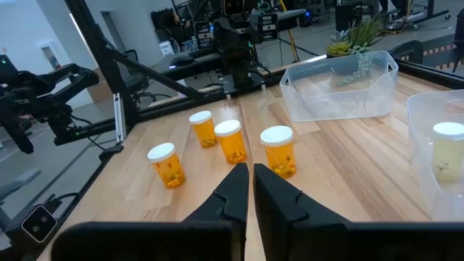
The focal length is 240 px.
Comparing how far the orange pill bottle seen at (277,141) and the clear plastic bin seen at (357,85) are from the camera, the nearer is the orange pill bottle.
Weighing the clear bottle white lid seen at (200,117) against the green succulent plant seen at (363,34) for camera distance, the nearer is the clear bottle white lid.
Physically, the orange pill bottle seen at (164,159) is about 0.077 metres in length.
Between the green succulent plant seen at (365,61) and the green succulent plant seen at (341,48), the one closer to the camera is the green succulent plant seen at (365,61).
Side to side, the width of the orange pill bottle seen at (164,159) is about 0.040 metres.
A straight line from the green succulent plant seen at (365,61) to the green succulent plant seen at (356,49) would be 0.099 metres long.
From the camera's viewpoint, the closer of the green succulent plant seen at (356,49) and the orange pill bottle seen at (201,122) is the orange pill bottle.
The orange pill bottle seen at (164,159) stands 0.068 metres high.
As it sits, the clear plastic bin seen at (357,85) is 0.073 metres tall.
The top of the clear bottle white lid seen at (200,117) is 0.065 metres above the work surface.
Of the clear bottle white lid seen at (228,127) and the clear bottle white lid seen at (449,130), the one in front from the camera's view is the clear bottle white lid seen at (449,130).
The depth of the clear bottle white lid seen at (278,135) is 0.326 metres.
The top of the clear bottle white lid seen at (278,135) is 0.068 metres above the work surface.
